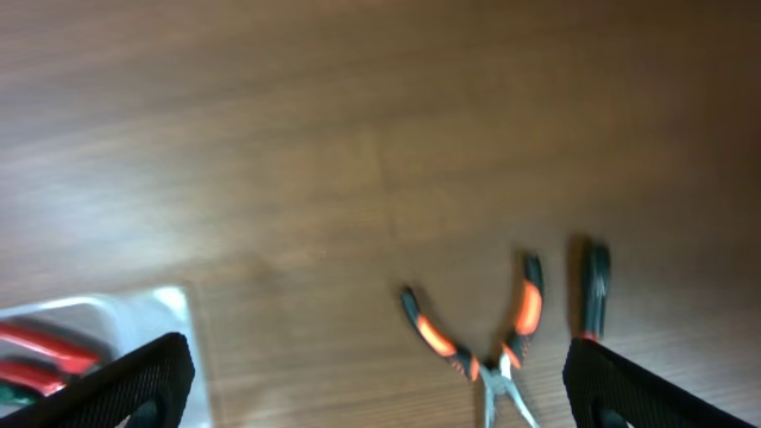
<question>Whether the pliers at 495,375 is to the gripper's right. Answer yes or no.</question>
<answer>yes</answer>
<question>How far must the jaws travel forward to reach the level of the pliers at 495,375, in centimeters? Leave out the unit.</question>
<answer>16.0</answer>
